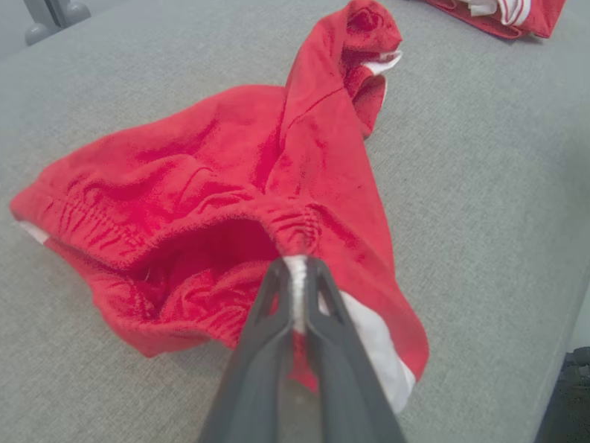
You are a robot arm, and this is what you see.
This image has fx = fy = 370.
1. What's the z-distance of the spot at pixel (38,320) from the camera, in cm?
18.5
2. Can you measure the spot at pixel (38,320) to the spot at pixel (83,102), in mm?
162
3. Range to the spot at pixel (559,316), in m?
0.233
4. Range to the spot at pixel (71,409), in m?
0.167
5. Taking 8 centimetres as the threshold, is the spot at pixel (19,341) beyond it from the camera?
Yes
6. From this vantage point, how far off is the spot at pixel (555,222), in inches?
10.5
